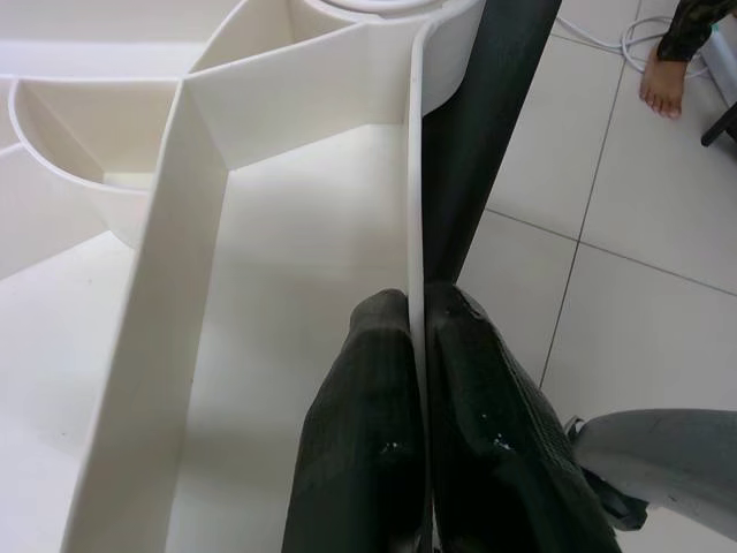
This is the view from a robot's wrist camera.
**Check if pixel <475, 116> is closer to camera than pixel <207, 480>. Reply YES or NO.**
NO.

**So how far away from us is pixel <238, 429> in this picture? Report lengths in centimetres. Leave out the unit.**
13.2

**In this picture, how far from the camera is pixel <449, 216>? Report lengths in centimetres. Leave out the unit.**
16.1

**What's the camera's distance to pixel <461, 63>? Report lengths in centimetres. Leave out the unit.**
18.1

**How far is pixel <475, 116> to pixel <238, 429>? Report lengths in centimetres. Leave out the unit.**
13.6

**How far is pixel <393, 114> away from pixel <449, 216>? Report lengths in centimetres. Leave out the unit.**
4.8

